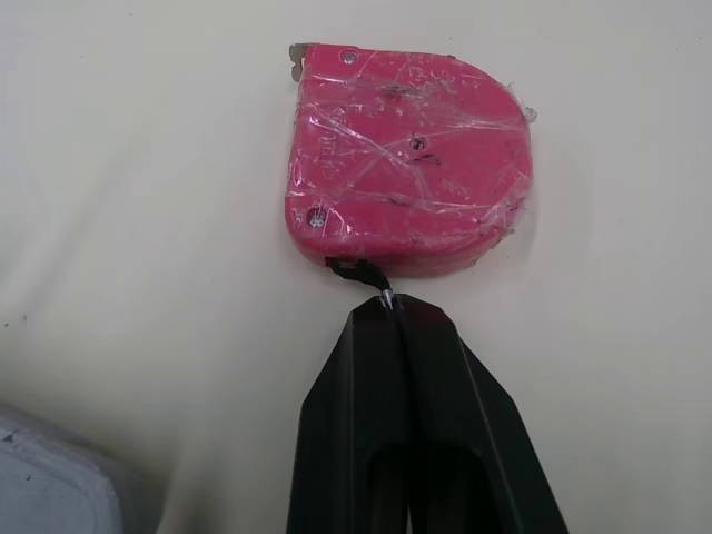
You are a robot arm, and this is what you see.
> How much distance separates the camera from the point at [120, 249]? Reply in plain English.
About 110 millimetres from the camera.
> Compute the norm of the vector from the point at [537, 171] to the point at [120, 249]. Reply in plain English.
The distance is about 114 millimetres.
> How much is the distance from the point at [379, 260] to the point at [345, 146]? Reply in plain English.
Roughly 29 millimetres.
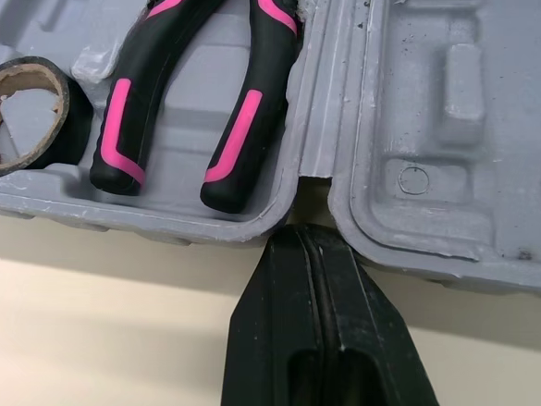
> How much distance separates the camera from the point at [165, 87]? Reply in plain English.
About 114 millimetres from the camera.
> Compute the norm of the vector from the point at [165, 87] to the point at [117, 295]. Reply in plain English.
The distance is about 64 millimetres.
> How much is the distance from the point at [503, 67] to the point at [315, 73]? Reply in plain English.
Roughly 56 millimetres.
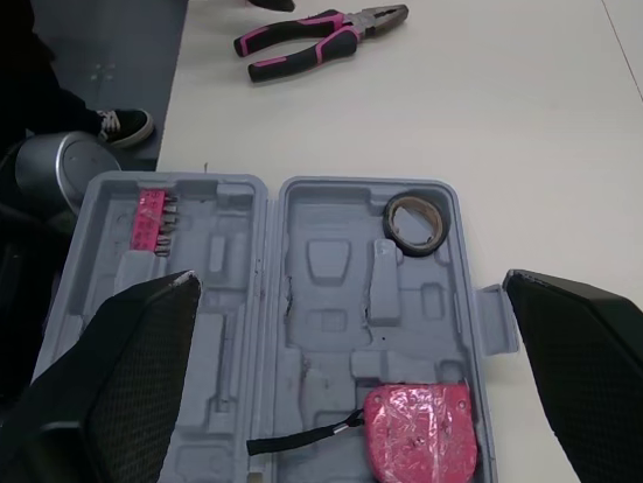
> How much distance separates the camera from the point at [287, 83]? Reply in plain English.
About 375 millimetres from the camera.
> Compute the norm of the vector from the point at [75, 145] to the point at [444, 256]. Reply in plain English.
The distance is about 327 millimetres.
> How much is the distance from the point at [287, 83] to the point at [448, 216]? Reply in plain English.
Roughly 175 millimetres.
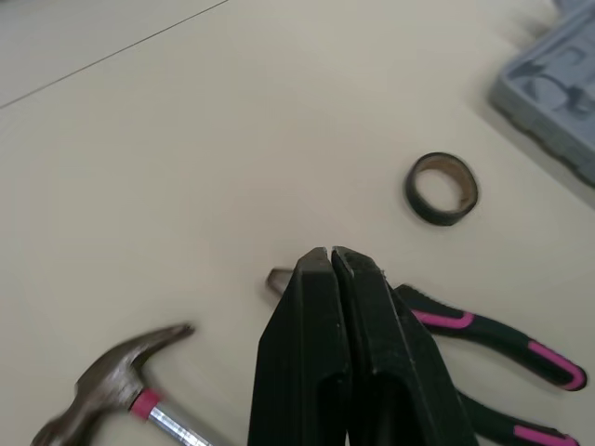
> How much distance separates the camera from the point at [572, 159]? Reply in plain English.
About 227 millimetres from the camera.
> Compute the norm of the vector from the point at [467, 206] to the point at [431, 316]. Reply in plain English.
The distance is about 69 millimetres.
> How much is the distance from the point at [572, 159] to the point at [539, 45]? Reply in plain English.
Roughly 82 millimetres.
